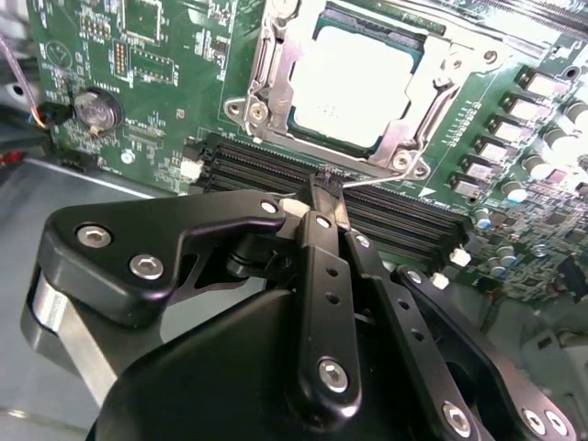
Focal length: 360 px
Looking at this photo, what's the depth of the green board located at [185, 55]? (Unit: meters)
0.158 meters
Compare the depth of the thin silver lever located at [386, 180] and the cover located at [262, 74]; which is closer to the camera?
the cover
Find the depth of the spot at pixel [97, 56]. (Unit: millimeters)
165 millimeters
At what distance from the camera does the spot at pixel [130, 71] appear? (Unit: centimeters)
16.7 centimeters
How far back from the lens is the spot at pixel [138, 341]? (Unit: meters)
0.069 meters
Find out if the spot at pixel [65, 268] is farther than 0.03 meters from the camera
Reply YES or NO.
YES
